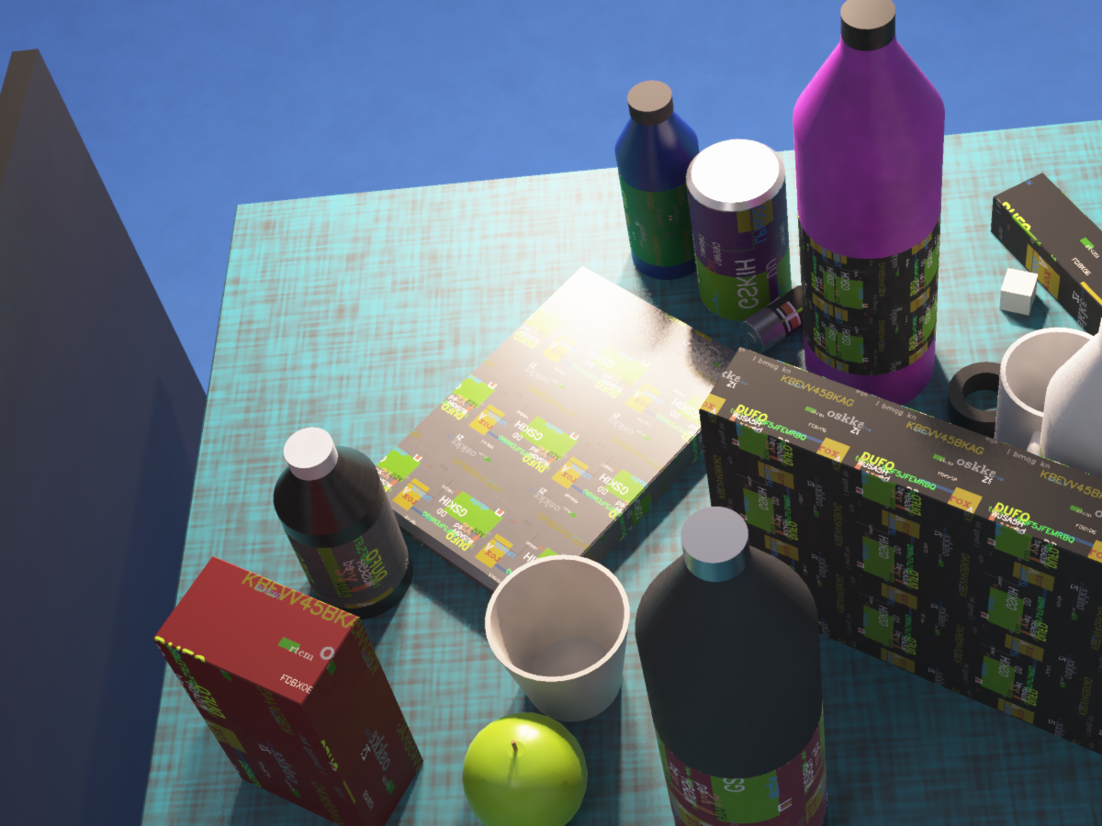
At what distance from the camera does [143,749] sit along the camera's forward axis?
55.19 inches

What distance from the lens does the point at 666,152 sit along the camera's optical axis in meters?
1.214

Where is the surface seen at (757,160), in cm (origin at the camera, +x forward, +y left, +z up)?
(119.6, -13.8, 16.9)

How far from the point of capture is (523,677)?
1.041 meters

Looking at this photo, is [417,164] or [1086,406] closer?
[1086,406]

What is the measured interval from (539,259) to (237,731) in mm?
460

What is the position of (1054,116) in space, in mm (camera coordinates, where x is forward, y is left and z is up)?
(2553, -718, 424)

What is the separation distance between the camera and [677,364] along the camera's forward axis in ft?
4.015

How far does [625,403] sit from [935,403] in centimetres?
20.8

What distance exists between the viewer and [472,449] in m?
1.205

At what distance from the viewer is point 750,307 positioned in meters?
1.254

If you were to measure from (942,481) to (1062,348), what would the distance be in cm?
22.1

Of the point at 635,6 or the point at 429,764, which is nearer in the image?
the point at 429,764

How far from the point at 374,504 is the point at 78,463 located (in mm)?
326

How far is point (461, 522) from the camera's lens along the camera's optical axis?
3.840 ft

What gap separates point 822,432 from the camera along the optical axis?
0.965 meters

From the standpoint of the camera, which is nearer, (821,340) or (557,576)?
(557,576)
